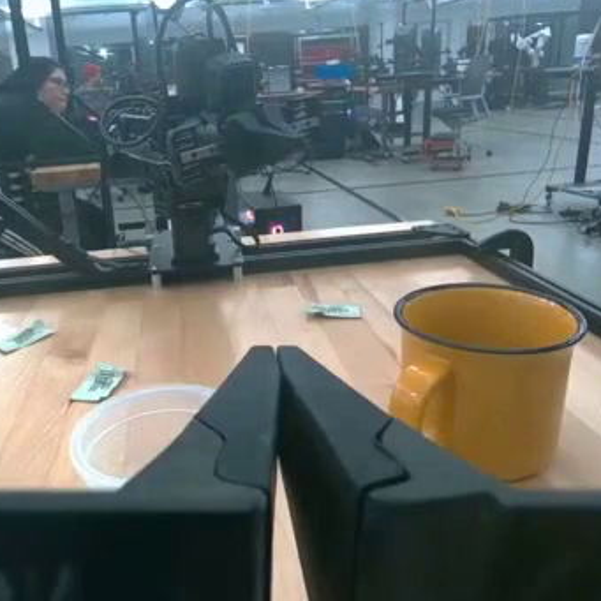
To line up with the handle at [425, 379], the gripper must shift right.
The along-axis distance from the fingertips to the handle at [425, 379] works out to 19 cm.
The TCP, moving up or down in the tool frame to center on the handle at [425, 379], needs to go 11 cm down.
